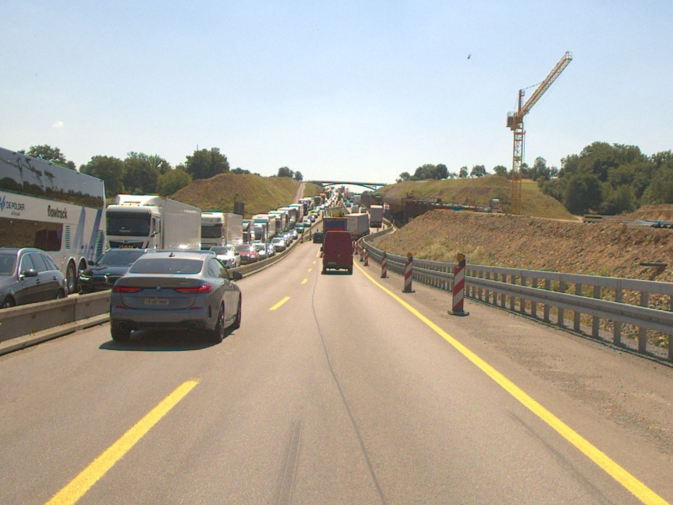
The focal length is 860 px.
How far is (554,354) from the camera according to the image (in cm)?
1347

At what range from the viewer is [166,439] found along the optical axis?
705 cm

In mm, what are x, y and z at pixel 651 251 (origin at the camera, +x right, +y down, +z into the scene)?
(12945, -58, 35060)

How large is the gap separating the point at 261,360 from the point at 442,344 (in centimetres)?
395

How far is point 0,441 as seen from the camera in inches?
275

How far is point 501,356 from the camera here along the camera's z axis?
42.8 ft

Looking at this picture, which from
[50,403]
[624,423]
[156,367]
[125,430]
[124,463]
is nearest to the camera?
[124,463]

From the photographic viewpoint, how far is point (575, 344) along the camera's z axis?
15.4 meters

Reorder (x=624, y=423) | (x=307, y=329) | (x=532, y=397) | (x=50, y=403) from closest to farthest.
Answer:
(x=624, y=423) → (x=50, y=403) → (x=532, y=397) → (x=307, y=329)

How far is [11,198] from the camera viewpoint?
22932 mm

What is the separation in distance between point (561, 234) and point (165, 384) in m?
44.6

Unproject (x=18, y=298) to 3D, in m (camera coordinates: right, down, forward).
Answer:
(-5.64, 0.78, 15.51)

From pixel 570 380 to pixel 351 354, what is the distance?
3.49 metres

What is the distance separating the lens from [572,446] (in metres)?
7.00

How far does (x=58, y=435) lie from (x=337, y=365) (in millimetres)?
4933

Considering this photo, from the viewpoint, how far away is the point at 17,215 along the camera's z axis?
23381mm

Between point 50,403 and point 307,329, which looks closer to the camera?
point 50,403

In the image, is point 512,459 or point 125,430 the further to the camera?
point 125,430

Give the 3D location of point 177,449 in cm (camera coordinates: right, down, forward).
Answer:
(-122, 145, 671)

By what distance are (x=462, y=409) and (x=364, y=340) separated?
6705mm

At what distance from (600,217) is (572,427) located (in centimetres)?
4796

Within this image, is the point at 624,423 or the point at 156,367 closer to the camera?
the point at 624,423

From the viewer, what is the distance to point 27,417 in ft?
26.0
